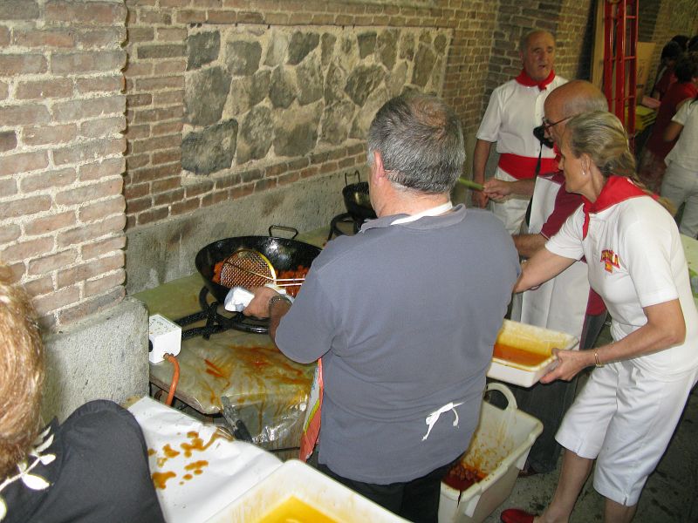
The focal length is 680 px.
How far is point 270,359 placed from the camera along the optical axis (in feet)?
11.0

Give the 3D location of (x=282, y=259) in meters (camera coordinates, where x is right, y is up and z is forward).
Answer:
(-0.40, 0.01, 4.05)

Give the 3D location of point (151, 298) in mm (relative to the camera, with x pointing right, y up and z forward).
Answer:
(-1128, -212, 3889)

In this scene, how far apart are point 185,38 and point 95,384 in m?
2.06

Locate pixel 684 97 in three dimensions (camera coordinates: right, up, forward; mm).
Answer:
(3557, 1744, 7227)

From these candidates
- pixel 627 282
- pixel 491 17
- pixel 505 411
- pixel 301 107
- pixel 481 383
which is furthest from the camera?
pixel 491 17

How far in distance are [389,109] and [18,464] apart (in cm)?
141

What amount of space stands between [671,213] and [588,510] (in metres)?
1.72

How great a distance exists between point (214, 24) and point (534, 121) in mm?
2993

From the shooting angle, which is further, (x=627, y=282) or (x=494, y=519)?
(x=494, y=519)

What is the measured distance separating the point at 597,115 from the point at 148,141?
93.4 inches

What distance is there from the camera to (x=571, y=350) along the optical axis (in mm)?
3131

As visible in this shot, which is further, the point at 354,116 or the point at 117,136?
the point at 354,116

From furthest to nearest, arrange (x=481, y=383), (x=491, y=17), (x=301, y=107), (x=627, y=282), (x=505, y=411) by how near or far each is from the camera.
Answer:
1. (x=491, y=17)
2. (x=301, y=107)
3. (x=505, y=411)
4. (x=627, y=282)
5. (x=481, y=383)

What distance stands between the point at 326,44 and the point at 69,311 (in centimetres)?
320

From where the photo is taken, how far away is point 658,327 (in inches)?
106

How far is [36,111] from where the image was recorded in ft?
7.14

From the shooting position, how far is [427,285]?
6.54ft

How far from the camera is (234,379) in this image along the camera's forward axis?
10.3ft

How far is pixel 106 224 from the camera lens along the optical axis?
2.58m

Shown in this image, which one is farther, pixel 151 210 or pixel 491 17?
pixel 491 17

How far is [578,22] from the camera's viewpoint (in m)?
8.34

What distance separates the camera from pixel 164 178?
13.1 ft
